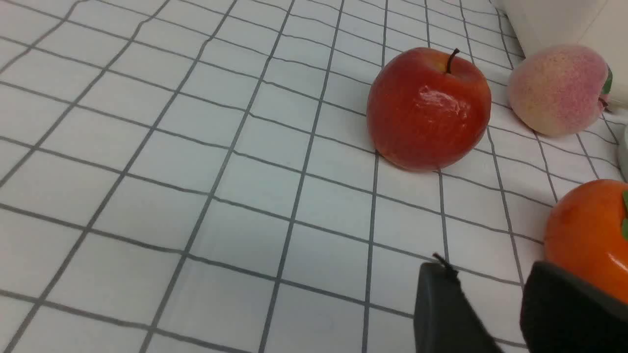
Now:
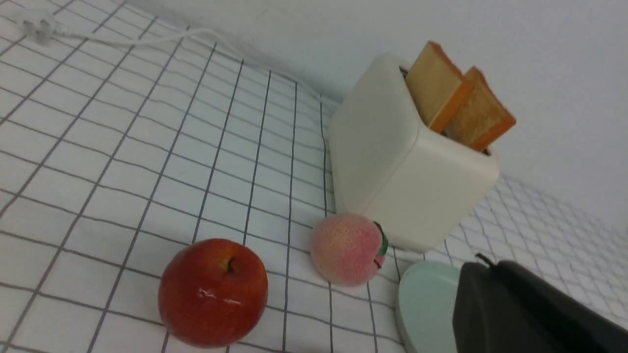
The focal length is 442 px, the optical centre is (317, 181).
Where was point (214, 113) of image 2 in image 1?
out of view
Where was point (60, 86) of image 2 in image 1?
out of view
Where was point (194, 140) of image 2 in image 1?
[360, 2]
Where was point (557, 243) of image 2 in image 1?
out of view
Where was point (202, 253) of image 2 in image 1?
[417, 54]
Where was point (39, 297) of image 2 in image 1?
[250, 117]
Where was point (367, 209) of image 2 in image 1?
[584, 40]
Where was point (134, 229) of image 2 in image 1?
[324, 70]
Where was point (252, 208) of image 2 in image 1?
hidden
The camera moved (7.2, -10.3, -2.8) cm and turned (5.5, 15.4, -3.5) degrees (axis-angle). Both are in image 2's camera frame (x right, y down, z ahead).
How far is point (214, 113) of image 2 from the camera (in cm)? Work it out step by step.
Match in image 1: out of view, so can't triangulate
Depth by eye ≈ 60.7 cm
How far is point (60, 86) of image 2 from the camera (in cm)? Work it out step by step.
Match in image 1: out of view, so can't triangulate
Depth by eye ≈ 48.6 cm
